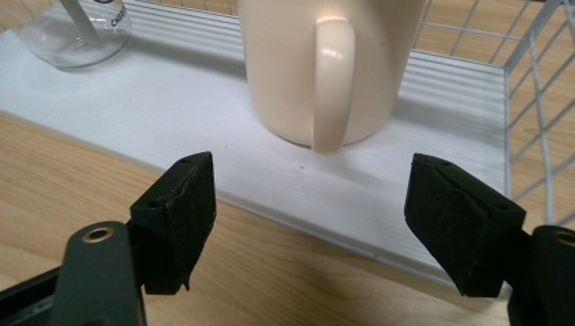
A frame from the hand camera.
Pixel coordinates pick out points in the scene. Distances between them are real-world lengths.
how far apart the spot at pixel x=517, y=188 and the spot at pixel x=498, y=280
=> Around 0.12 m
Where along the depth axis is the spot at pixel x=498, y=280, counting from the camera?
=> Around 0.07 m
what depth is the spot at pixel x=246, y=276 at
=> Around 0.14 m
